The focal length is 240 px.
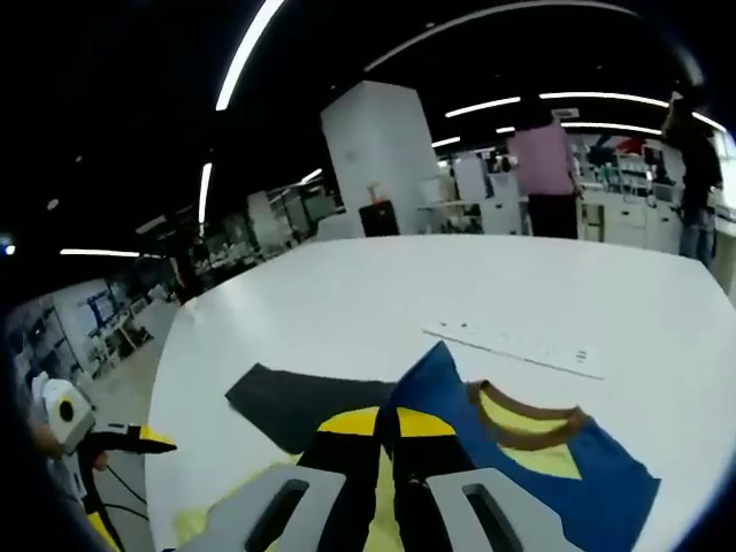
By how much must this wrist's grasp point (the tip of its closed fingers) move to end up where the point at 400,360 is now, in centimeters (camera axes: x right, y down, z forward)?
(1.8, 4.1, 22.6)

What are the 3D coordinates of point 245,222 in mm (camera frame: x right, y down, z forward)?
(-2957, -1593, 4555)

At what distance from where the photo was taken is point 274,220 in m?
4.95

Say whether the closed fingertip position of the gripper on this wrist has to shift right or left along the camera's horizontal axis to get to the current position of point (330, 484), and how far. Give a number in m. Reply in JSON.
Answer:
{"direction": "left", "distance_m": 0.024}

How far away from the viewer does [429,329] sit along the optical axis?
408 mm

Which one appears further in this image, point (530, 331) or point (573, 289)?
point (573, 289)

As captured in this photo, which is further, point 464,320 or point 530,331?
point 464,320

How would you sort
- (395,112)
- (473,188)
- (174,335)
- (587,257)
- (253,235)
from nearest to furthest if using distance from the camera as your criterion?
(587,257) < (174,335) < (473,188) < (395,112) < (253,235)

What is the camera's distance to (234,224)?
4401 millimetres

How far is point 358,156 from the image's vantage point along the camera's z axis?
8.712 ft

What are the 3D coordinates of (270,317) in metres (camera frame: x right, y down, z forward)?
(-0.310, 0.063, 0.633)

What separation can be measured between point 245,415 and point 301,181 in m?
5.61

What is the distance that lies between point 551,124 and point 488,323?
160.7 centimetres

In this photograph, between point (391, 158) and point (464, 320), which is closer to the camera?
point (464, 320)

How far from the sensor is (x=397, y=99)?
7.940ft

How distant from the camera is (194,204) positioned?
3817 mm

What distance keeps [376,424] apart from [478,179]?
2.38 meters

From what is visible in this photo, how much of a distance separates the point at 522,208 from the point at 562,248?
1504mm

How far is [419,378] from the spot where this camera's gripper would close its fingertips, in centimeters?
1.6

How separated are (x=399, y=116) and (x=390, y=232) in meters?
1.58

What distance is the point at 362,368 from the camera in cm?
35.9

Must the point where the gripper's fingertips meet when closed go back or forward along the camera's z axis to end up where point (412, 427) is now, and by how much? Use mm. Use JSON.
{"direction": "back", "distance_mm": 40}

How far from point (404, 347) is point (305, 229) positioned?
5.30 metres

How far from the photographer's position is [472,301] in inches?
17.85

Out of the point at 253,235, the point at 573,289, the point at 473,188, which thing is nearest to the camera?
the point at 573,289

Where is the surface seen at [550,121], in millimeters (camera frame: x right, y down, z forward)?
(1109, -1147, 999)

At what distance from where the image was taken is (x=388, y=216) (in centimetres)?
263.6
